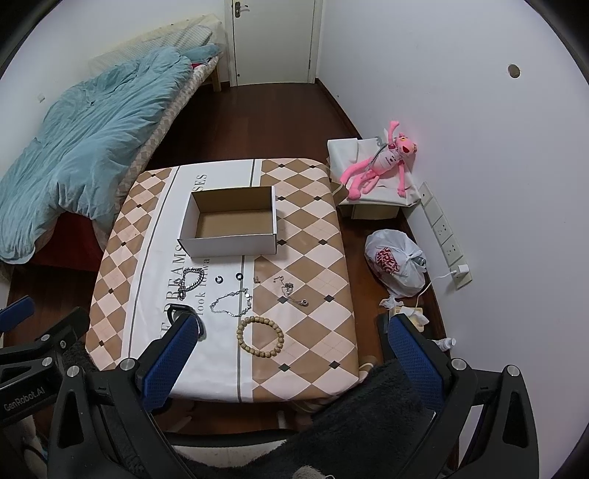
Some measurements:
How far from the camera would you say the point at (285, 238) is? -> From the lens, the point at (285, 238) is about 46.5 centimetres away.
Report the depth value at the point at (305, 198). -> Seen from the camera, the point at (305, 198) lies at a depth of 52.3 centimetres.
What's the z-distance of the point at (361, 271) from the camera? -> Relative to the camera, the point at (361, 271) sits at a depth of 91.9 centimetres.
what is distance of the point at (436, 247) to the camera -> The point at (436, 247) appears at a camera distance of 76.5 centimetres.
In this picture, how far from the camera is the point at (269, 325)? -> The point at (269, 325) sits 37.5 centimetres from the camera.
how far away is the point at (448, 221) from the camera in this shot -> The distance from the camera to the point at (448, 221) is 68.4 centimetres.
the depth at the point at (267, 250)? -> Relative to the camera, the point at (267, 250) sits at a depth of 43.3 centimetres.
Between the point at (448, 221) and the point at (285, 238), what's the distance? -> Measured point to point, the point at (448, 221) and the point at (285, 238) are 63.1 centimetres apart.
